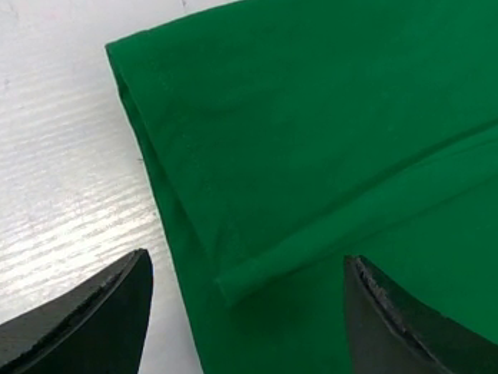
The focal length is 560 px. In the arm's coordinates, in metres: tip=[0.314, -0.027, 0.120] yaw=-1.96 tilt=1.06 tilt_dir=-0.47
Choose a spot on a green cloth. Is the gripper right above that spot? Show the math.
Green cloth: at (480, 108)
Where the gripper would land: (224, 277)
Error right in the image ~ 0.129 m
Error up in the image ~ 0.086 m
Image right, in the arm's axes = (cos(yaw), sin(yaw)) = (cos(-1.96), sin(-1.96)) = (-0.379, -0.925)
Image up, in the arm's axes = (-sin(yaw), cos(yaw)) = (0.925, -0.379)
Move = error right * image right + error up * image up = 0.129 * (-0.379, -0.925) + 0.086 * (0.925, -0.379) = (0.031, -0.152) m
New position = tip + move = (0.314, -0.027) + (0.031, -0.152) = (0.345, -0.179) m
Distance to move = sqrt(0.031**2 + (-0.152)**2) = 0.155 m
Lined up (within 0.02 m)? 0.155 >= 0.02, so no
